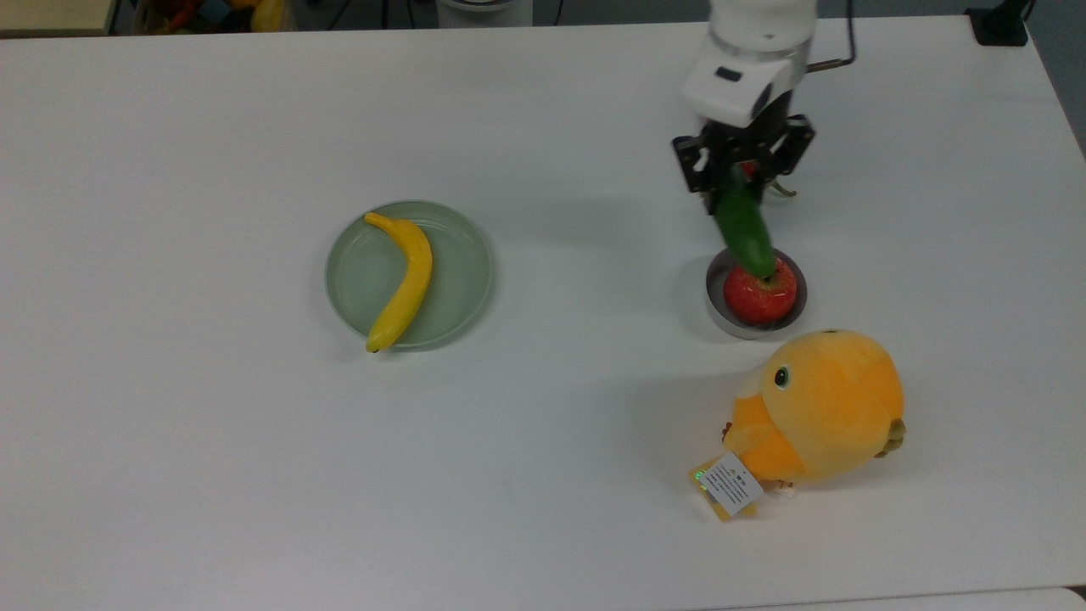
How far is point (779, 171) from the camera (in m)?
0.78
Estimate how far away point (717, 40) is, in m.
0.64
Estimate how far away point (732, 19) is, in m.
0.62
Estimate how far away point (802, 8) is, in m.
0.60
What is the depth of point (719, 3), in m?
0.62
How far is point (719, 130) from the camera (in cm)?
71.4
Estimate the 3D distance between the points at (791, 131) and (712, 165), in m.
0.08
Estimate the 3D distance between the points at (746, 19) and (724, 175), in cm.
18.7
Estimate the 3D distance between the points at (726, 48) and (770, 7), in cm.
5.4
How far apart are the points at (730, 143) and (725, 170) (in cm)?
3.2
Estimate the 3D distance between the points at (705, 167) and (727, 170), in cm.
3.3
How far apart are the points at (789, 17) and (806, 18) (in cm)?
2.0
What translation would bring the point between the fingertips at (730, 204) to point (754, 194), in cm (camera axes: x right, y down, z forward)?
2.1, -0.9, -1.7
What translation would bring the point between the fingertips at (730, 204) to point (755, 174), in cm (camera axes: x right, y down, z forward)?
1.9, -2.9, -2.7
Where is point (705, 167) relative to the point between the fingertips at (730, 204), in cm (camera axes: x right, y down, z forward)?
-3.7, -3.3, -4.1
